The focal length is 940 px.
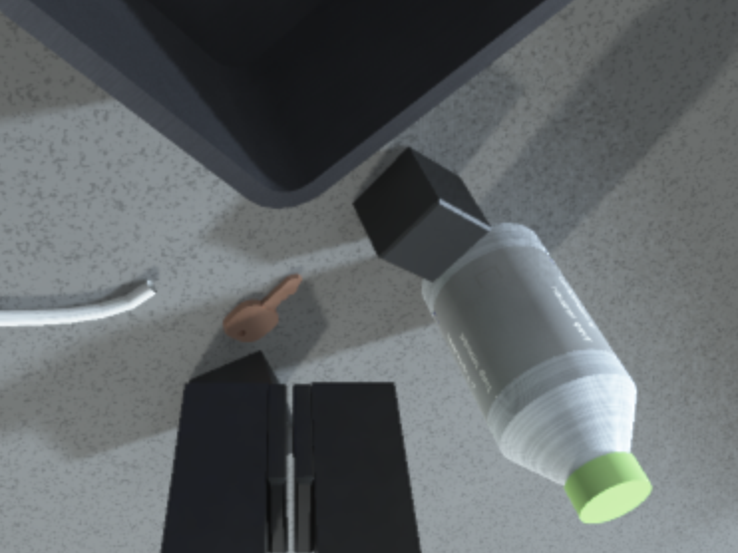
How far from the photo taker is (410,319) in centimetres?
46.1

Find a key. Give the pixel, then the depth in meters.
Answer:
(259, 313), 0.414 meters

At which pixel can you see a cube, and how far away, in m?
[420, 215], 0.358 m

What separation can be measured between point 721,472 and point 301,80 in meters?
0.568

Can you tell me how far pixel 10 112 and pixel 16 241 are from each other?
0.059m

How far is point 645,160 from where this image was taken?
0.433 metres

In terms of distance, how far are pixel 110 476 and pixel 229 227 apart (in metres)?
0.174

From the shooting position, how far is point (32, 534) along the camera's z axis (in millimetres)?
488

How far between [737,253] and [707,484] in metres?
0.295

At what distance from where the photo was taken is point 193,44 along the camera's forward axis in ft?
0.989

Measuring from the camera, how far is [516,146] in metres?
0.397

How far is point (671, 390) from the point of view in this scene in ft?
2.003

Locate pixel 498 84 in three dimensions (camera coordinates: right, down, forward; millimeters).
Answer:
(50, -75, 368)

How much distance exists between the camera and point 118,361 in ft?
1.348

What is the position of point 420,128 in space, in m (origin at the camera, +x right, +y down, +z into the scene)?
(0.020, -0.059, 0.371)

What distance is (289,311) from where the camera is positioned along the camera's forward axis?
1.397 ft

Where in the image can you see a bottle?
[540,370]
